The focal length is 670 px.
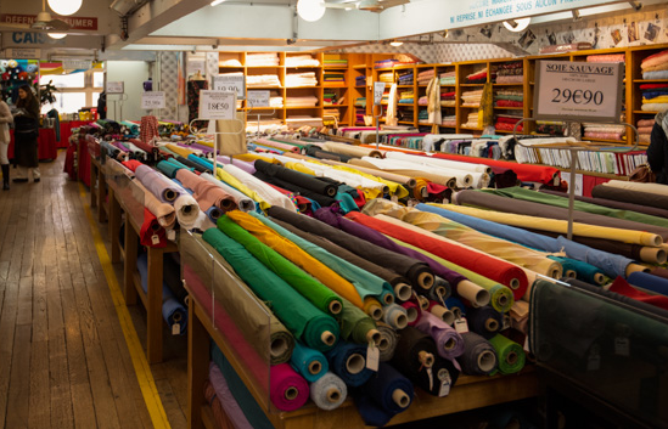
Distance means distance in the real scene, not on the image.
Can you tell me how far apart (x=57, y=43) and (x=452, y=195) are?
10.0 metres

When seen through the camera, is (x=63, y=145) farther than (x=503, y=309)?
Yes

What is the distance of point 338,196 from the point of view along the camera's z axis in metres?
4.03

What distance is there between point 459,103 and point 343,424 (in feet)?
33.8

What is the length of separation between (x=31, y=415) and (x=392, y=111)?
10.7 m

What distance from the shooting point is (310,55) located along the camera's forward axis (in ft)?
46.7

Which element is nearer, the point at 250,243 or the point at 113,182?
the point at 250,243

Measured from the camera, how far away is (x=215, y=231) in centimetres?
306

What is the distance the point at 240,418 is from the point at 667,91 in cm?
695

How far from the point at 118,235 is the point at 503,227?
16.1ft

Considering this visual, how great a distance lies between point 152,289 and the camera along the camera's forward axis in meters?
4.51

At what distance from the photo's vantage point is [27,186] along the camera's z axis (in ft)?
41.7

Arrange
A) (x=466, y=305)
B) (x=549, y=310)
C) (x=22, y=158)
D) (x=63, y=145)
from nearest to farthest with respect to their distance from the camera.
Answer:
(x=549, y=310) → (x=466, y=305) → (x=22, y=158) → (x=63, y=145)

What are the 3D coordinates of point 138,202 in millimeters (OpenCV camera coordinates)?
(-1388, -86, 4797)

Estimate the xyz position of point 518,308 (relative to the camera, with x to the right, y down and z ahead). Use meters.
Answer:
(0.61, 0.31, 2.21)

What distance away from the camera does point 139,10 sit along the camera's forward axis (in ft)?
29.7

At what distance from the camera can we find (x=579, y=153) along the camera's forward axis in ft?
21.8

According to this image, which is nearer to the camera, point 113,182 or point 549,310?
point 549,310

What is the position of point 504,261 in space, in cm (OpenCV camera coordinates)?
(59, 17, 233)

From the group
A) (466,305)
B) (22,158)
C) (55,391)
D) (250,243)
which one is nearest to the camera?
(466,305)

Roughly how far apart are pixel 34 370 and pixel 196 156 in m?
2.53

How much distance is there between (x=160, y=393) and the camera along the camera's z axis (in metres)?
4.08

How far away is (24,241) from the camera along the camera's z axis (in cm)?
815
